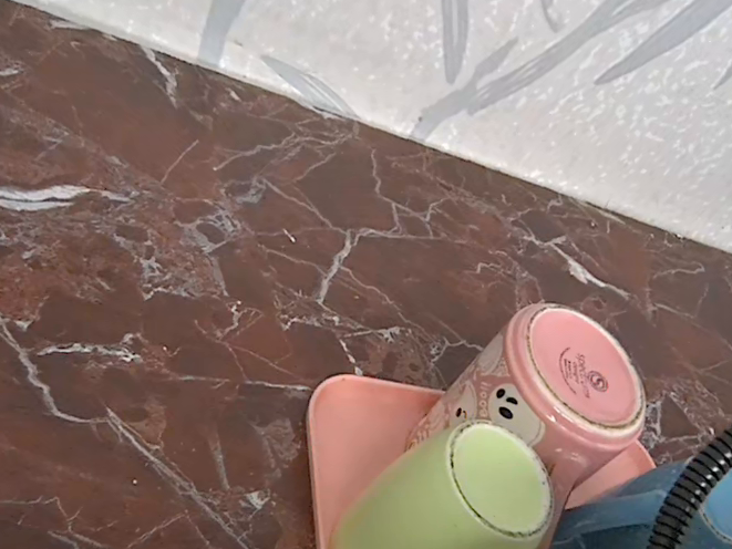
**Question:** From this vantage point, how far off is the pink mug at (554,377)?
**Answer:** ~37.5 cm

